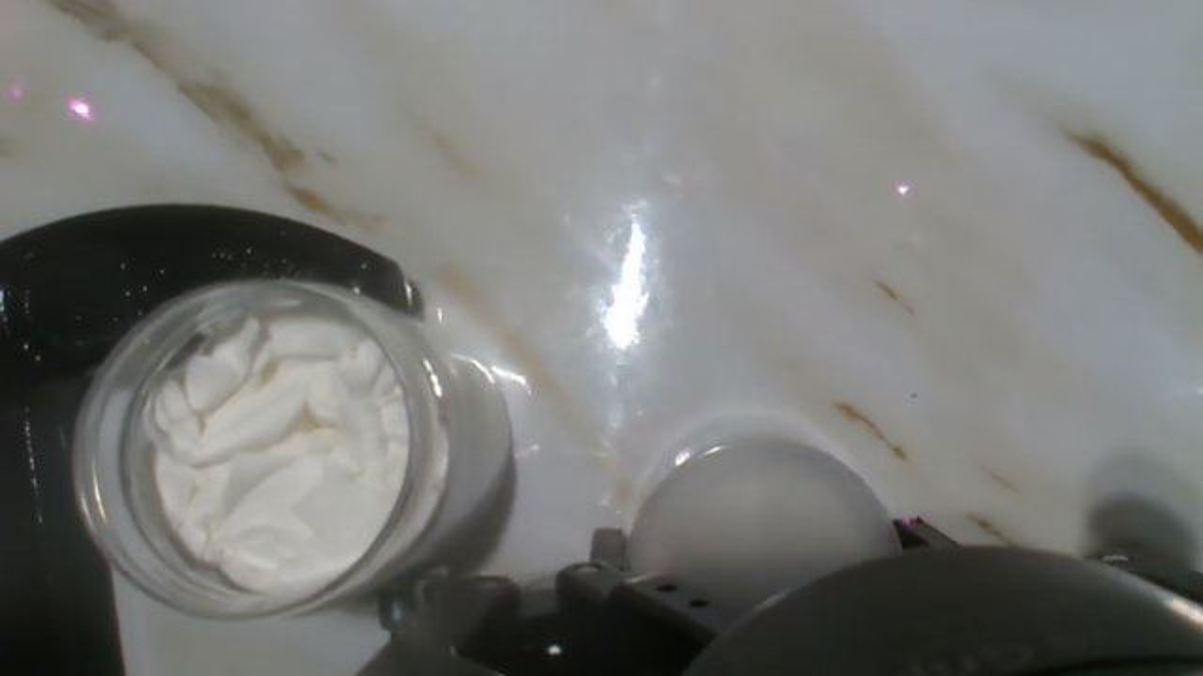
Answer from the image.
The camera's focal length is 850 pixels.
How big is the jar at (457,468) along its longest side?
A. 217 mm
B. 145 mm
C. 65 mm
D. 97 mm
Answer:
D.
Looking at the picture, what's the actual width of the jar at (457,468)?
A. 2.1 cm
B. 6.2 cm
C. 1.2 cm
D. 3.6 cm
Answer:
B.
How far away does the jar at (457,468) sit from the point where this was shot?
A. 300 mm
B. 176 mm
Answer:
B.
